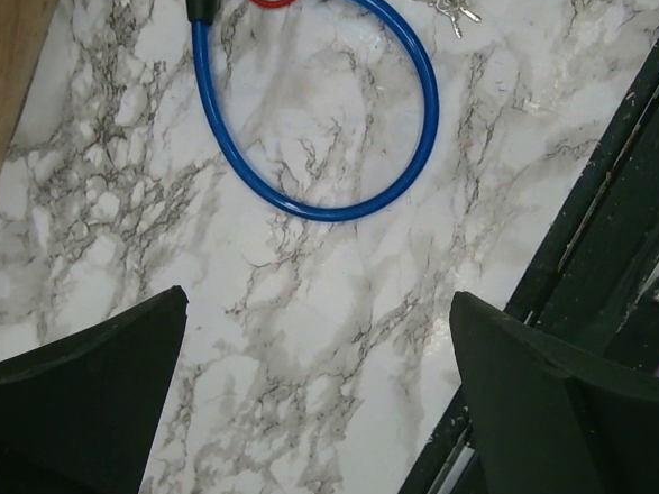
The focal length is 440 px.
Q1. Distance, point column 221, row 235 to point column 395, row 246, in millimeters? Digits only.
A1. 155

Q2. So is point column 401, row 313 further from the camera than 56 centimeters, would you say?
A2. No.

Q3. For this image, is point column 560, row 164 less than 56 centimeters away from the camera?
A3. Yes.

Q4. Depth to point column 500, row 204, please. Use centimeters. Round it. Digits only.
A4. 36

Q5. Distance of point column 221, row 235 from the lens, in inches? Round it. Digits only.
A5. 16

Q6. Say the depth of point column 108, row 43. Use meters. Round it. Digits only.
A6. 0.38

